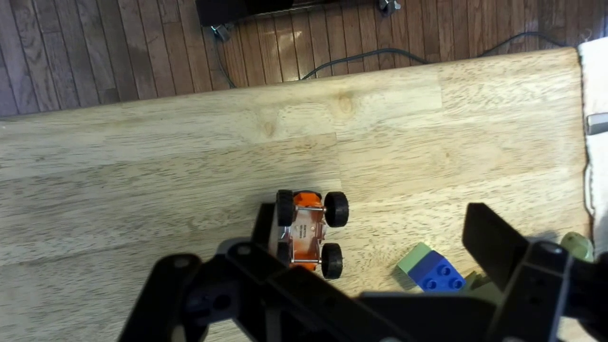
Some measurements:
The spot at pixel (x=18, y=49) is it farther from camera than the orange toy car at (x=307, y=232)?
Yep

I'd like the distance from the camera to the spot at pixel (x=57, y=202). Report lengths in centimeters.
About 26.8 cm

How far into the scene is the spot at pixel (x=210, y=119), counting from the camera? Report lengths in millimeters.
About 275 mm

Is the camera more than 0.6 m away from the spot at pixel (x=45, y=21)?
Yep

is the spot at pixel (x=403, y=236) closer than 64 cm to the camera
Yep

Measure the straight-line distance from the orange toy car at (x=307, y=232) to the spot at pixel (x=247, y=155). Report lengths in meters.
About 0.079 m

